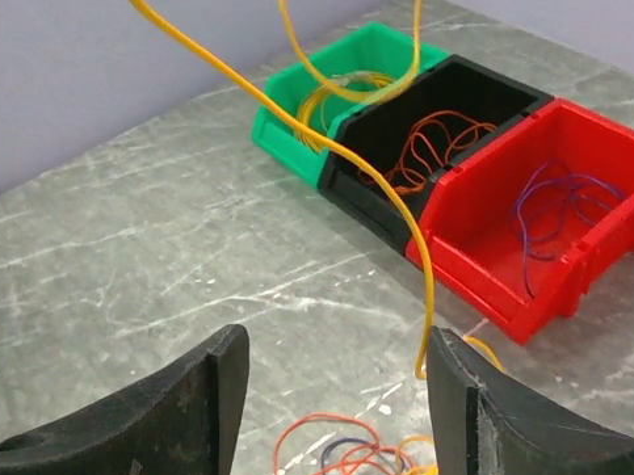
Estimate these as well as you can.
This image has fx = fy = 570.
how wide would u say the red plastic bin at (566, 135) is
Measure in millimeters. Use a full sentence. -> Edge to edge, the red plastic bin at (566, 135) spans 129 mm.
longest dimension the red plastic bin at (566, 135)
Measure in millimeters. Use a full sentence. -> Measured end to end, the red plastic bin at (566, 135) is approximately 183 mm.
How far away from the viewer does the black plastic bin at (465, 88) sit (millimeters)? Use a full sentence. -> From the viewpoint of this photo, the black plastic bin at (465, 88) is 541 mm away.
